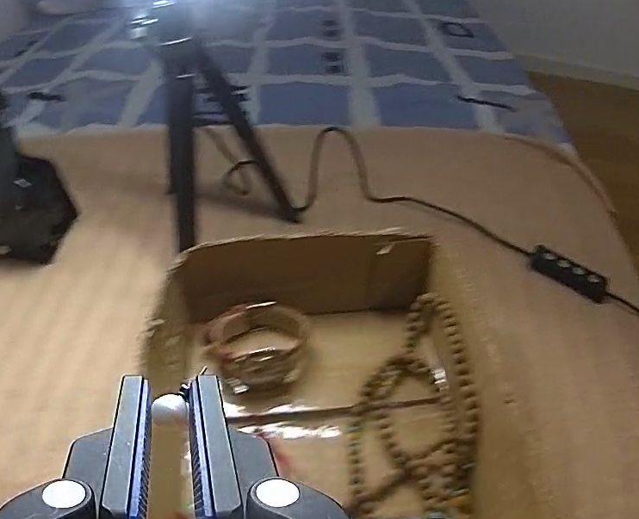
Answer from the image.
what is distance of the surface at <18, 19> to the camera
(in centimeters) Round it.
Looks like 98 centimeters.
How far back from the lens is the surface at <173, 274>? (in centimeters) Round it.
30 centimeters.
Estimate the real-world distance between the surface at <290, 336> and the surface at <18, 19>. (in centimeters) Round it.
Best guess: 110 centimeters.
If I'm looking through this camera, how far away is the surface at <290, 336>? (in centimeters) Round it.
Estimated at 33 centimeters.
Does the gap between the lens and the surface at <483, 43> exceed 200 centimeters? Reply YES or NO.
NO.
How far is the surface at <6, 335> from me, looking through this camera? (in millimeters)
The surface at <6, 335> sits about 329 millimeters away.
